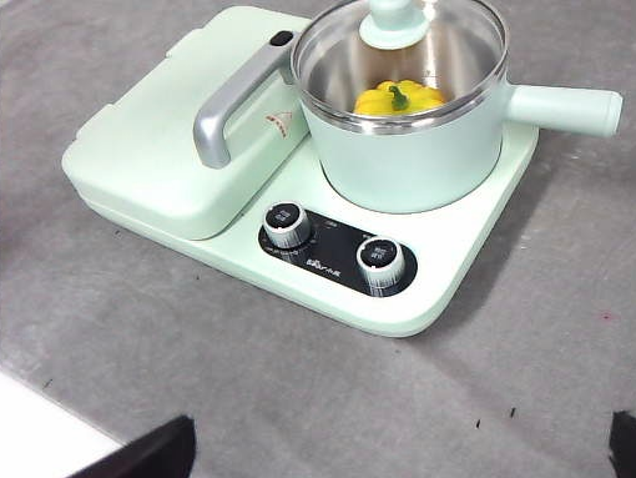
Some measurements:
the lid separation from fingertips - 33.3 cm.
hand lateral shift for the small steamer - Right 0.6 cm.
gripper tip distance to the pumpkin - 35.6 cm.
